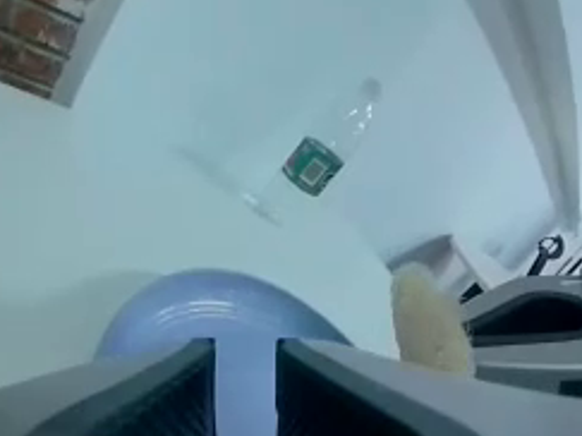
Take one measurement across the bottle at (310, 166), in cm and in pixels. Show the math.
Actual size ≈ 22.0 cm
Edge pixels: (271, 216), (378, 83)
Apparent size = sqrt((378 - 271)^2 + (216 - 83)^2) = 171 px
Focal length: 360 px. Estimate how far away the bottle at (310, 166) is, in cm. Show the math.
Depth = focal length * actual size / apparent size = 360 * 22.0 / 171 = 46.3 cm
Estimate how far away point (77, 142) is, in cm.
36.3
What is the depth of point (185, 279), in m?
0.255
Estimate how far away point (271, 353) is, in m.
0.277
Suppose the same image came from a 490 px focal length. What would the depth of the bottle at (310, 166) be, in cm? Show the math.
Depth = focal length * actual size / apparent size = 490 * 22.0 / 171 = 63.0 cm
